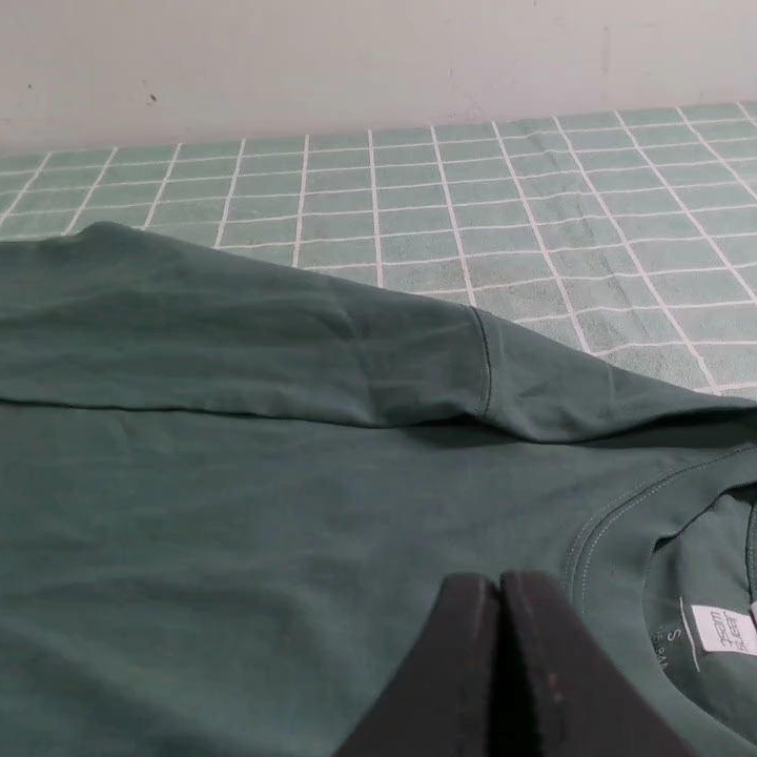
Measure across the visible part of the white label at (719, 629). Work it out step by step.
Real span ≈ 1.9 cm
Endpoints: (696, 628), (756, 632)
Span in pixels = √((756 - 696)² + (632 - 628)²) = 60 px
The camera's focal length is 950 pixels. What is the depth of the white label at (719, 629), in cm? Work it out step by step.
Depth = focal length · real span / span in pixels = 950 · 1.9 / 60 = 30.1 cm
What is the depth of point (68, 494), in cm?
38.7
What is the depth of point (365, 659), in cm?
30.9
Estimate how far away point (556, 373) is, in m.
0.426
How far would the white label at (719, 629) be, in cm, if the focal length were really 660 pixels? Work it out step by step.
Depth = focal length · real span / span in pixels = 660 · 1.9 / 60 = 20.9 cm
